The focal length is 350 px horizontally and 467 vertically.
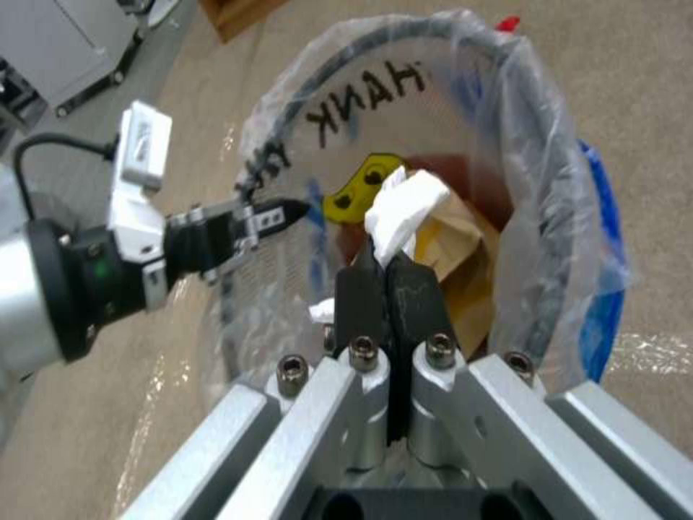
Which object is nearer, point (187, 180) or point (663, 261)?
point (663, 261)

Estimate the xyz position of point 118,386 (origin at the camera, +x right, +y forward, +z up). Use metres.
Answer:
(-0.575, 0.877, -0.240)

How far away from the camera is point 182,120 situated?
133.8 centimetres

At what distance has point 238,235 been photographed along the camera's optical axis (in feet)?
0.843

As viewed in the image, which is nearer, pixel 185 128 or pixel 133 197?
pixel 133 197

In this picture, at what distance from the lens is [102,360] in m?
0.954

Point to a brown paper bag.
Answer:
[462,268]

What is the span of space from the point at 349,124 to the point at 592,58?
0.626m

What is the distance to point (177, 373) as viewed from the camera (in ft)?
2.634

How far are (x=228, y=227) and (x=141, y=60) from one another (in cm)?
207.9

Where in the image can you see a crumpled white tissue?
[404,210]

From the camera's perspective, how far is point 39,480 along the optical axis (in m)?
0.864

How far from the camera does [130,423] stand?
80.3 cm

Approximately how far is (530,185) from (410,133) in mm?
124

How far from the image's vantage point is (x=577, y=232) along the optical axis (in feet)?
0.528

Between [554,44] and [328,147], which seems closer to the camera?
[328,147]

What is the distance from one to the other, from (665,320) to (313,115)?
49.6cm

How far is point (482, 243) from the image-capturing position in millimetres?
279

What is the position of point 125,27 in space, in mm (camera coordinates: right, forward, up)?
(-1218, 1921, 951)
